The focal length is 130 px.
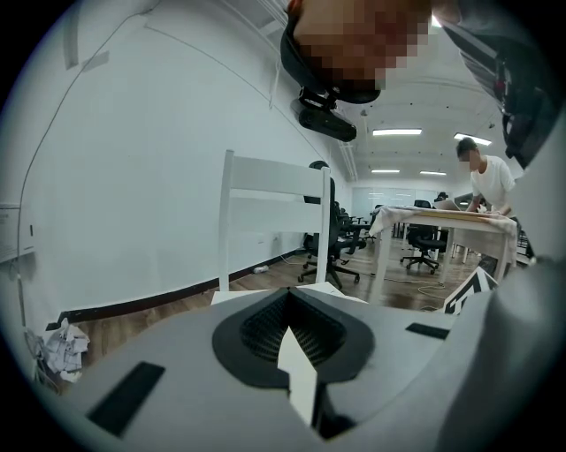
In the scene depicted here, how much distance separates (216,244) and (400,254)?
3117 millimetres

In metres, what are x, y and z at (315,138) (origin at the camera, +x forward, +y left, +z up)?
(2.524, -0.645, 1.845)

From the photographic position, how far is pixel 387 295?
0.940 metres

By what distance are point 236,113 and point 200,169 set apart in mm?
672

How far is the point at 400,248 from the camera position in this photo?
2.644 metres

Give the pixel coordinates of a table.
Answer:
[478,226]

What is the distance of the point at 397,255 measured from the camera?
2112mm

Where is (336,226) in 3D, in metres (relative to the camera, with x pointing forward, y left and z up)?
(1.056, -0.423, -0.019)

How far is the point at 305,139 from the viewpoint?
2.163 meters

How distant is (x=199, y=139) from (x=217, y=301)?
1.059 meters

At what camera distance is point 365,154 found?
488.7 cm

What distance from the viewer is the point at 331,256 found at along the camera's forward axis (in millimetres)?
1304

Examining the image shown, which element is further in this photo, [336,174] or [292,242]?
[336,174]

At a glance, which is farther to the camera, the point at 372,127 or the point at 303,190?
the point at 372,127

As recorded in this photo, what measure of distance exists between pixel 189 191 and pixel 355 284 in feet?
5.383

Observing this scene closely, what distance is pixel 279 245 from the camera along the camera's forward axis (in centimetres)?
175.9

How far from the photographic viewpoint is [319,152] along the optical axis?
9.081 feet

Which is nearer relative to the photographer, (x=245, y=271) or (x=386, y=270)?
(x=245, y=271)
